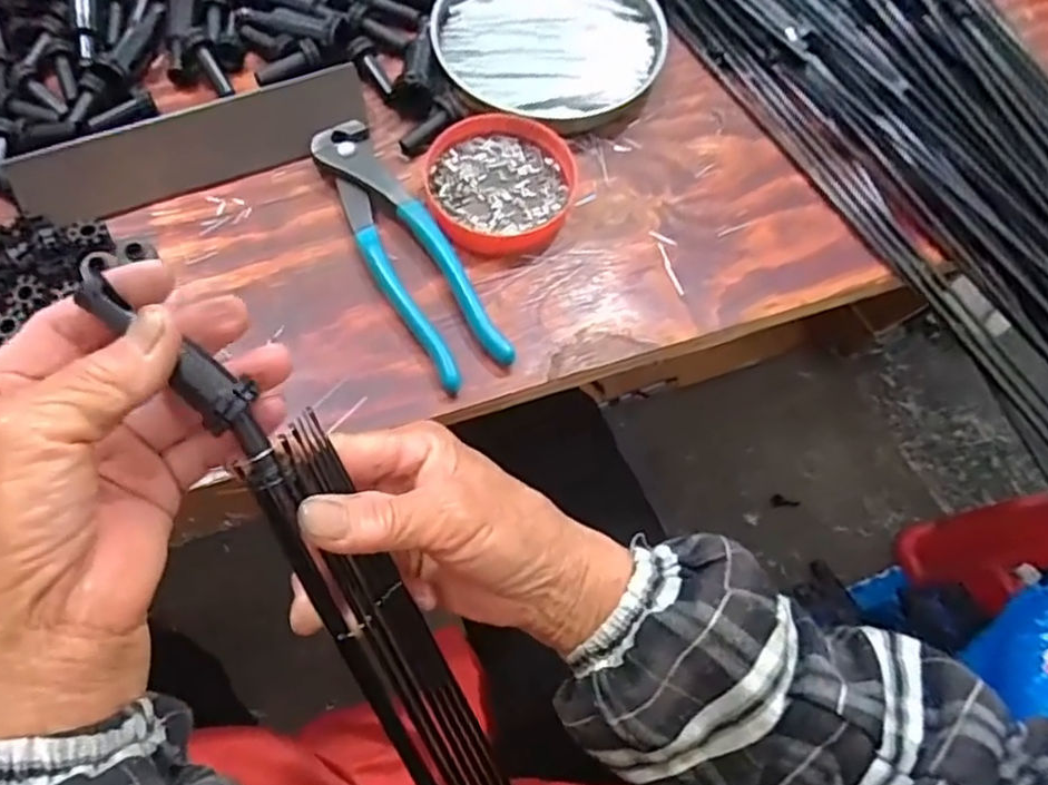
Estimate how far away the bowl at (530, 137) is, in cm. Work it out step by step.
Endpoints: (424, 182), (578, 182)
Physical span ≈ 8.3 cm
Span in the image = 578 - 424 = 154 px
Focal length ≈ 720 px
Distance from the camera = focal length × physical span / span in the image = 720 × 8.3 / 154 = 38.8 cm
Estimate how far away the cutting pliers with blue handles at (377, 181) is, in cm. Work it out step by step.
Endpoints: (313, 135), (462, 382)
Physical span ≈ 15.0 cm
Span in the image = √((462 - 313)² + (382 - 135)²) = 288 px
Distance from the camera = focal length × physical span / span in the image = 720 × 15.0 / 288 = 37.5 cm
